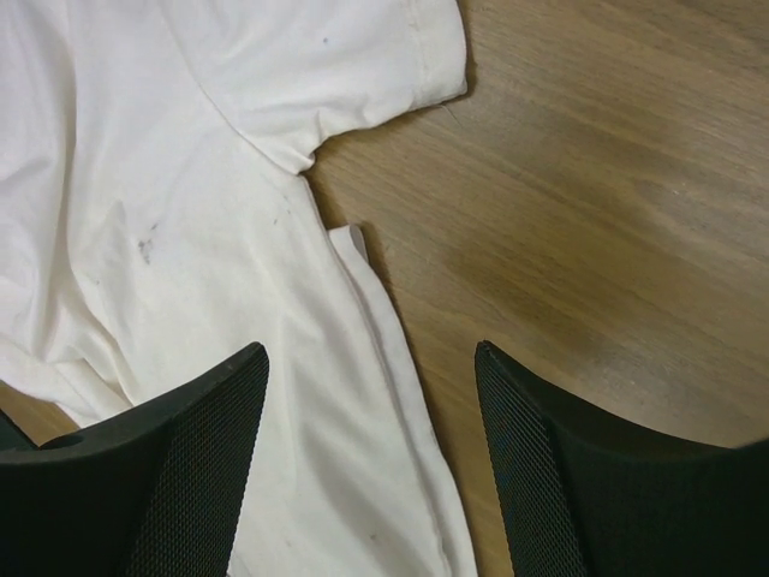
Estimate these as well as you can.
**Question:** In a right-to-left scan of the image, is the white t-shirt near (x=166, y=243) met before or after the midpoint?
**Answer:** after

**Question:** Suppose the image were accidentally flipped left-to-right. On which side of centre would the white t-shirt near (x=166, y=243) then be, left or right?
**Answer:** right

